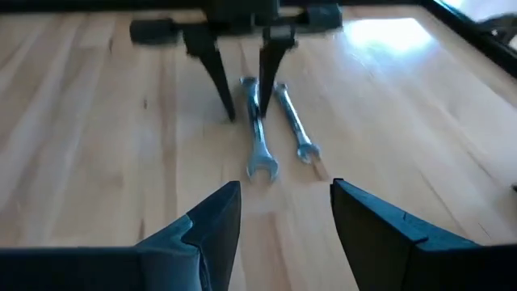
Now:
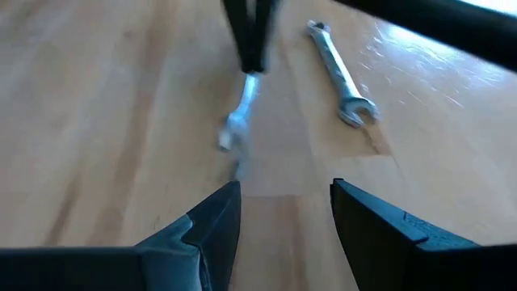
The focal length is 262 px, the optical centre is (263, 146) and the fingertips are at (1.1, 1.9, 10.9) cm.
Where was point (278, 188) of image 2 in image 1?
[263, 208]
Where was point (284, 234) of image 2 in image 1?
[269, 243]
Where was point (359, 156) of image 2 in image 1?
[310, 182]
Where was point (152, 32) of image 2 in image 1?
[161, 98]
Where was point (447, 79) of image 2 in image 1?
[366, 124]
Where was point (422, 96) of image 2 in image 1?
[349, 137]
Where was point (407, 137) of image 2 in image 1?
[339, 168]
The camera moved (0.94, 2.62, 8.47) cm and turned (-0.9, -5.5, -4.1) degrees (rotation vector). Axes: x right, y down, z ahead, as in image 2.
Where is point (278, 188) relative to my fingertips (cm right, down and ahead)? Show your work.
In image 1: (263, 208)
Lens distortion: small, but the parallax is too slight for a reliable depth
Estimated depth ≈ 12.2 cm
Right of the camera = (x − centre x) × depth / focal length = (278 − 263) × 12.2 / 262 = 0.7 cm
Down from the camera = (y − centre y) × depth / focal length = (188 − 146) × 12.2 / 262 = 2.0 cm
Offset = (right, down, depth) − fingertips = (0.7, 2.0, 12.2) − (1.1, 1.9, 10.9) = (-0.4, 0.1, 1.3) cm
Between the fingers? maybe
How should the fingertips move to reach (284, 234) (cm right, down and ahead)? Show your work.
In image 1: (269, 243)
Lens distortion: small
With the camera's turn undone = (269, 243) rotated by (0.9, 5.5, 4.1) degrees = (287, 240)
Shift in y = 240 − 234 = 6 px, too small to triangulate
Estimated depth ≈ 10.9 cm
Right of the camera = (x − centre x) × depth / focal length = (284 − 263) × 10.9 / 262 = 0.9 cm
Down from the camera = (y − centre y) × depth / focal length = (234 − 146) × 10.9 / 262 = 3.7 cm
Offset = (right, down, depth) − fingertips = (0.9, 3.7, 10.9) − (1.1, 1.9, 10.9) = (-0.2, 1.8, 0.0) cm
Between the fingers? maybe
